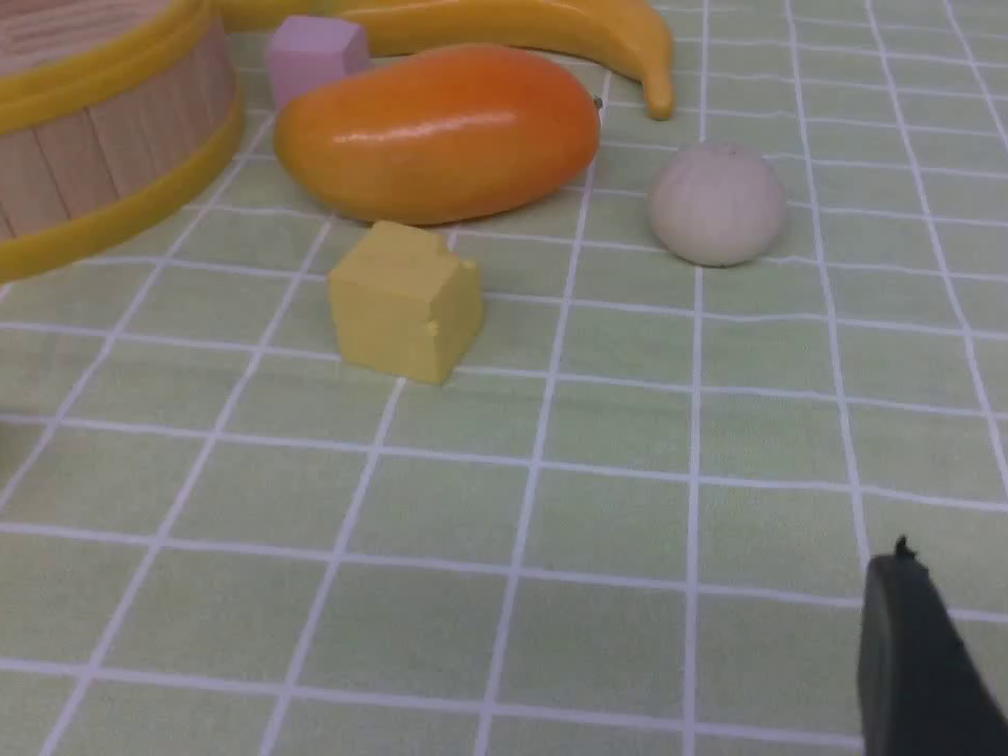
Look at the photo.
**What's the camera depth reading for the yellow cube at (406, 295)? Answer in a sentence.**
The yellow cube at (406, 295) sits about 0.288 m away.

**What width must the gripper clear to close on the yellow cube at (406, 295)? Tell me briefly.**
0.051 m, roughly.

